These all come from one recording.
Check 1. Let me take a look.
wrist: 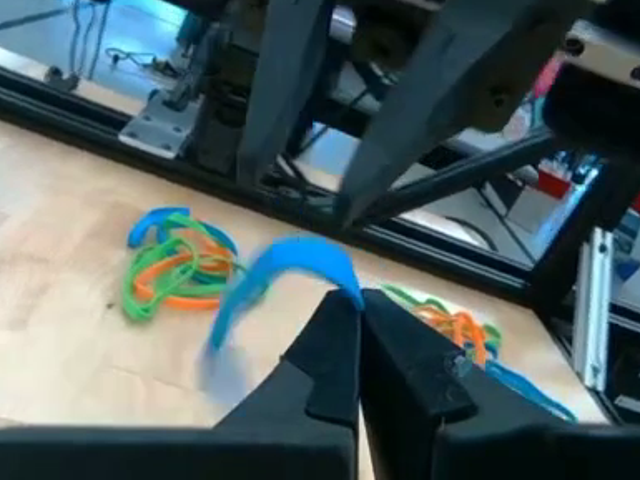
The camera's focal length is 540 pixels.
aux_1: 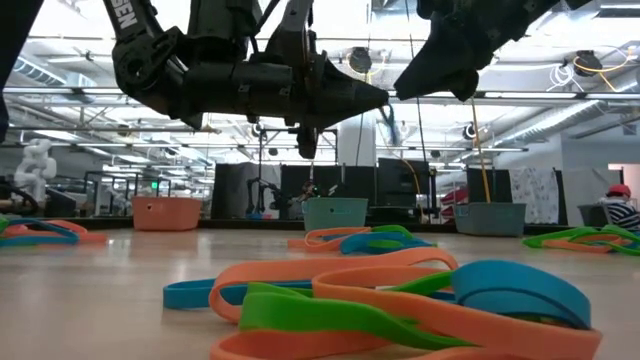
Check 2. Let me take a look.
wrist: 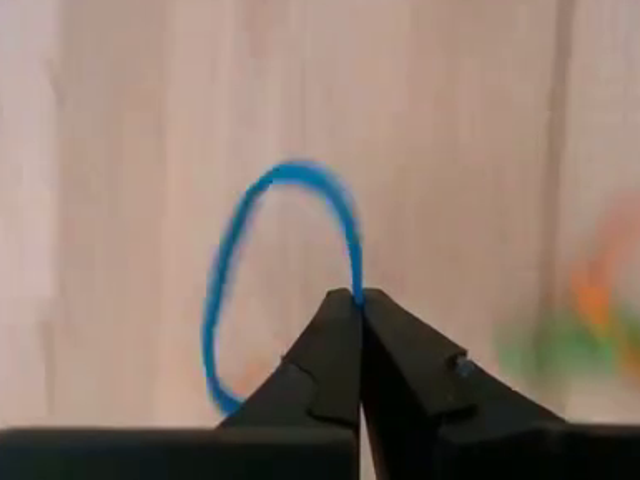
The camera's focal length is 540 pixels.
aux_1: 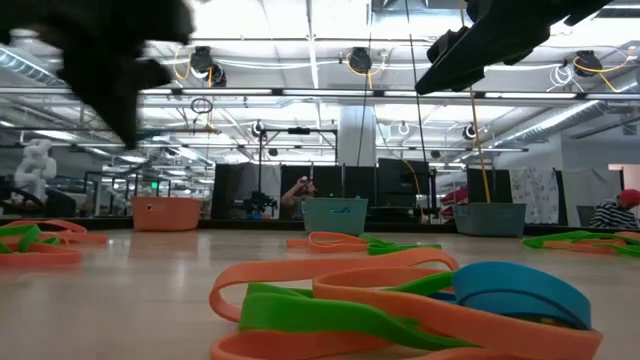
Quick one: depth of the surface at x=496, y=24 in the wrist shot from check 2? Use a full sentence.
Relative to the camera, the surface at x=496, y=24 in the wrist shot from check 2 sits at a depth of 183 millimetres.
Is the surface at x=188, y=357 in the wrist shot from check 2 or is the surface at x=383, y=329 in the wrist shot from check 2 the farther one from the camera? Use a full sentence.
Of the surface at x=188, y=357 in the wrist shot from check 2 and the surface at x=383, y=329 in the wrist shot from check 2, the more remote from the camera is the surface at x=188, y=357 in the wrist shot from check 2.
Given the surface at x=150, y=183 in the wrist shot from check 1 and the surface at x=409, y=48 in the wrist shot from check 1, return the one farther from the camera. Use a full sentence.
For the surface at x=150, y=183 in the wrist shot from check 1 versus the surface at x=409, y=48 in the wrist shot from check 1, the deeper object is the surface at x=150, y=183 in the wrist shot from check 1.
